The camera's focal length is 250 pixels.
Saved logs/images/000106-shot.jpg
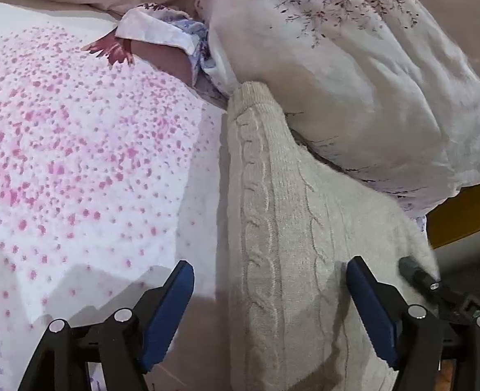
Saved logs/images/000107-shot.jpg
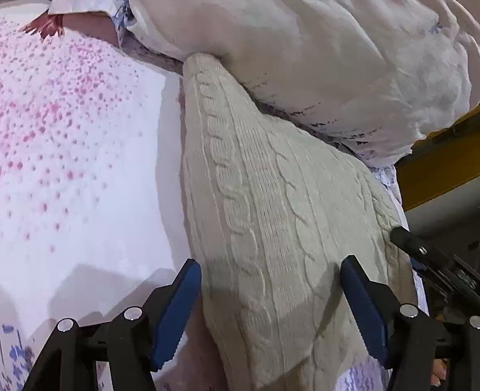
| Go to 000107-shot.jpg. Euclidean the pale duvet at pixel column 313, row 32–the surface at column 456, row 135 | 1701 mm. |
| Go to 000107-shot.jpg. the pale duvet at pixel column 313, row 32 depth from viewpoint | 163 mm. |
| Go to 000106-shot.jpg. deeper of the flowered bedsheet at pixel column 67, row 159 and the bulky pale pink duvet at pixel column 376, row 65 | The bulky pale pink duvet. |
